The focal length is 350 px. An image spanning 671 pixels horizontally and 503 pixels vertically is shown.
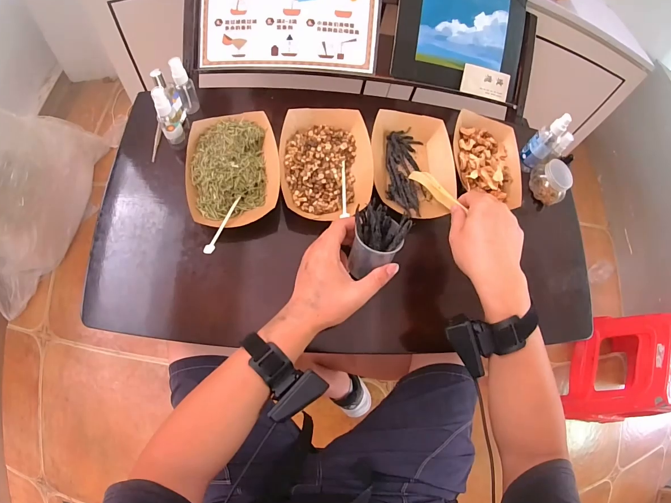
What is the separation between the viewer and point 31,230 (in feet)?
2.34

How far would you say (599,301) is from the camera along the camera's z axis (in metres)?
1.06

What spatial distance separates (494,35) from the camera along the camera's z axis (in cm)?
47.9

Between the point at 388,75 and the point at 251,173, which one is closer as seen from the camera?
the point at 251,173

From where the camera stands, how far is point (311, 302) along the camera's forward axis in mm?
365

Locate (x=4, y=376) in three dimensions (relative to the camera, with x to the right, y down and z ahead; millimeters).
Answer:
(-1176, 464, 745)

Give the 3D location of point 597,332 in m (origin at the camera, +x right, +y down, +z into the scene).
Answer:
(0.828, 0.252, 0.835)

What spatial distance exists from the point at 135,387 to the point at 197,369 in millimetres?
605

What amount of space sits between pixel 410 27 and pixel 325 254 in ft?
1.36

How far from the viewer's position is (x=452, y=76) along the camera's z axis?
530 mm

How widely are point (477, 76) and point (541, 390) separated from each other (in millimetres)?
509

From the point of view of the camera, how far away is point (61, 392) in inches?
31.32

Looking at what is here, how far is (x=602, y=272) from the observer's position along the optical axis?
1054mm

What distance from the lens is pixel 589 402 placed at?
0.77 meters

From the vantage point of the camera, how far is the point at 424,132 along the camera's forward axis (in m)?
0.50

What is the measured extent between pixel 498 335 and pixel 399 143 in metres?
0.31

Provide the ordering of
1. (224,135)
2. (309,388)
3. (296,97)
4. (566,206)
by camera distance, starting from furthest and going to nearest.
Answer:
(296,97), (566,206), (224,135), (309,388)

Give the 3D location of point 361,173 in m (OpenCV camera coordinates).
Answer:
(0.036, -0.105, 0.458)

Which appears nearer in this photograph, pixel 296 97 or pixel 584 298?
pixel 584 298

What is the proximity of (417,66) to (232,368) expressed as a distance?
539 mm

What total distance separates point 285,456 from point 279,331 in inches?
8.69

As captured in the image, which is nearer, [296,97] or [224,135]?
[224,135]

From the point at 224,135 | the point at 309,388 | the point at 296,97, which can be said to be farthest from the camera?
the point at 296,97
